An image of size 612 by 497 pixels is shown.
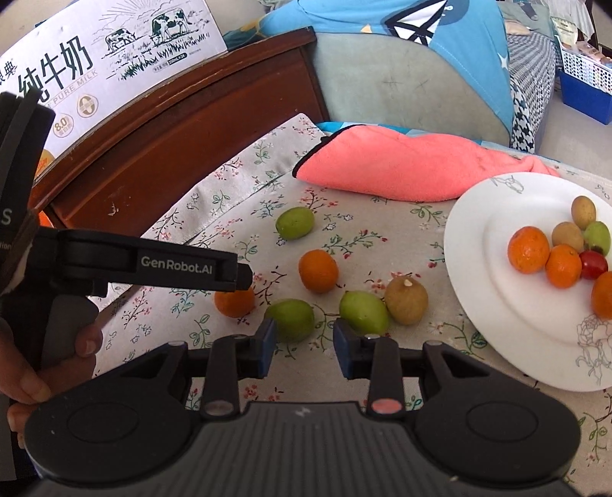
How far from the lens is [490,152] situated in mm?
242

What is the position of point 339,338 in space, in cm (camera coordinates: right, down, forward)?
(1.6, 3.3, 11.3)

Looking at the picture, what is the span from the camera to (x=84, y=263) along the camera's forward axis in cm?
8.5

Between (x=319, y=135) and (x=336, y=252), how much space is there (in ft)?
0.85

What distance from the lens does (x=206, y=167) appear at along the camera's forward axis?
1.203 ft

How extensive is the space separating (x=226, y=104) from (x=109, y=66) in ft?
0.61

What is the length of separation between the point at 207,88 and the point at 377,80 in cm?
25.1

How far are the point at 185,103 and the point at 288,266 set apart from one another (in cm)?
25.7

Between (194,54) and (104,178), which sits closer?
(104,178)

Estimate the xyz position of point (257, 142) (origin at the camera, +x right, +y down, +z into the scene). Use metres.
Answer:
(-0.065, -0.168, 0.387)

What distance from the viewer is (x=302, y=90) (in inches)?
16.69

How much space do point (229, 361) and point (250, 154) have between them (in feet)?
1.15

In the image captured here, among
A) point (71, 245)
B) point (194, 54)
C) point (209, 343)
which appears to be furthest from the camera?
point (194, 54)

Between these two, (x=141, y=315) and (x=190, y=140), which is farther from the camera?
(x=190, y=140)

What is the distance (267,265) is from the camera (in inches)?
9.97

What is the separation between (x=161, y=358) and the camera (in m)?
0.08

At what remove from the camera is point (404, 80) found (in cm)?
33.2

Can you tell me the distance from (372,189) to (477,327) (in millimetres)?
174

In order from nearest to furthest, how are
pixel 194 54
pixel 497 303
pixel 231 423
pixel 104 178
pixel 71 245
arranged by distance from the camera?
pixel 231 423, pixel 71 245, pixel 497 303, pixel 104 178, pixel 194 54

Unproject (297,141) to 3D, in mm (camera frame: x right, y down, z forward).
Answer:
(-7, -176, 408)

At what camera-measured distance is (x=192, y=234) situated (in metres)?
0.33

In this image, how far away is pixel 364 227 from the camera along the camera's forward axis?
250 millimetres

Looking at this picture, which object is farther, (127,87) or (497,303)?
(127,87)
